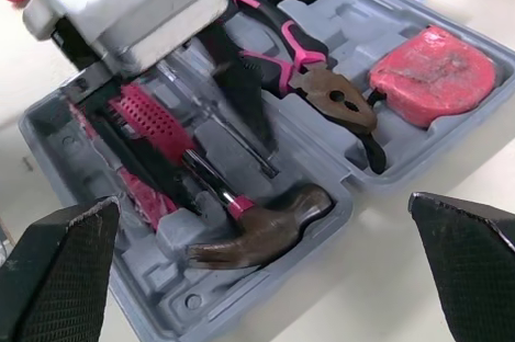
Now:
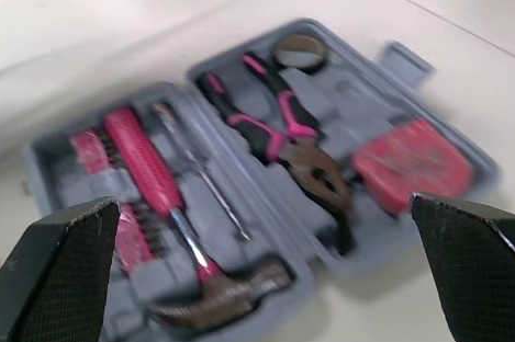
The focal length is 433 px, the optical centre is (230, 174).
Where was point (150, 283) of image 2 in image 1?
[181, 231]
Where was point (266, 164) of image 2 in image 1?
[279, 96]
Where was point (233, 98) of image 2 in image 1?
[231, 37]
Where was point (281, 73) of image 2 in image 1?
[278, 5]
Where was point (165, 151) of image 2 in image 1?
[169, 101]
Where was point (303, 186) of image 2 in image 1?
[322, 111]
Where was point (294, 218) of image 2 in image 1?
[320, 144]
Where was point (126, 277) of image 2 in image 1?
[152, 231]
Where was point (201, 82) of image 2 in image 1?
hidden
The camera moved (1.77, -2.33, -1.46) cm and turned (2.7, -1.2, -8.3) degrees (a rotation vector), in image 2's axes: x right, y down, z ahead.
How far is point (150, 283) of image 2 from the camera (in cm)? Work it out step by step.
In image 1: (181, 231)
Lens distortion: small
Corrected for the turn = (181, 231) rotated by (-2.7, 1.2, 8.3) degrees = (181, 245)
Parallax in y = 245 - 283 = -38 px
Pixels from centre = 245 - 174 = 71 px
Depth = (focal length * move down - pixels from centre * move ahead) / parallax = (433 * (-2.33) - 71 * (-1.46)) / (-38) = (-1008.89 - (-103.66)) / (-38) = -905.23 / (-38) = 23.8 cm
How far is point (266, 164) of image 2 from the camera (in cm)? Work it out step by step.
In image 1: (279, 96)
Lens distortion: small
Corrected for the turn = (279, 96) rotated by (-2.7, 1.2, 8.3) degrees = (297, 125)
Parallax in y = 125 - 164 = -39 px
Pixels from centre = 125 - 174 = -49 px
Depth = (focal length * move down - pixels from centre * move ahead) / parallax = (433 * (-2.33) - (-49) * (-1.46)) / (-39) = (-1008.89 - 71.54) / (-39) = -1080.43 / (-39) = 27.7 cm
